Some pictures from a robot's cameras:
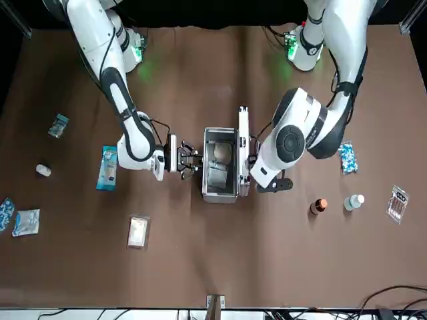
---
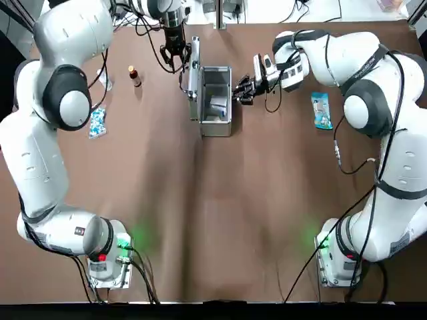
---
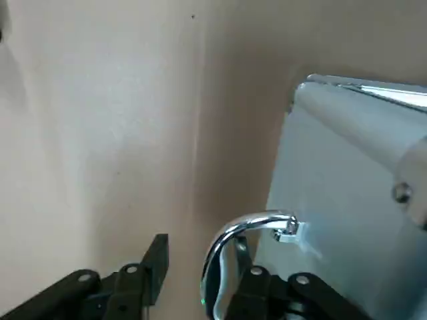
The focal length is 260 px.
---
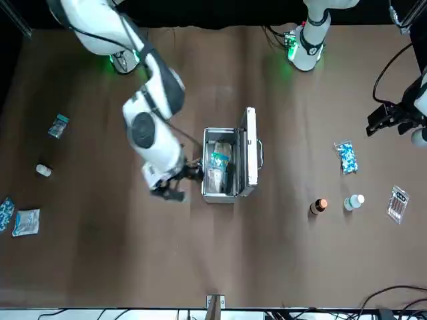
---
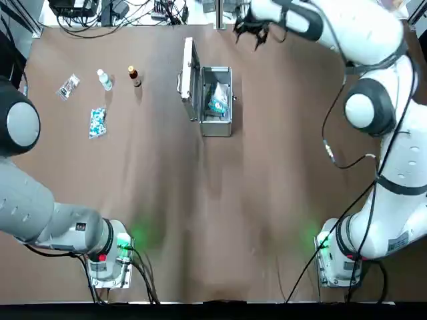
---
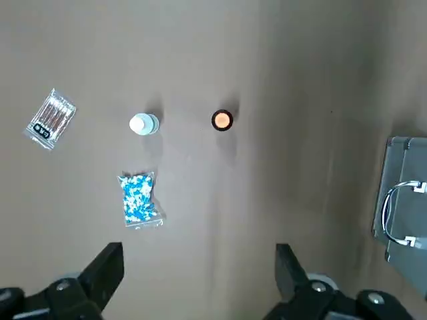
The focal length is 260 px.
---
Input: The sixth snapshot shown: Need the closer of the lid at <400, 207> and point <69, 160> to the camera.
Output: the lid at <400, 207>
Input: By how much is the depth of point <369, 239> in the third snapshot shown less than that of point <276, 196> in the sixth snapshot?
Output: 50.5 centimetres
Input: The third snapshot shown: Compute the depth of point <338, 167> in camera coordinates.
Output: 14.6 centimetres
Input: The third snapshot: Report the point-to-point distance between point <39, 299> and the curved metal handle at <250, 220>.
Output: 11.3 centimetres
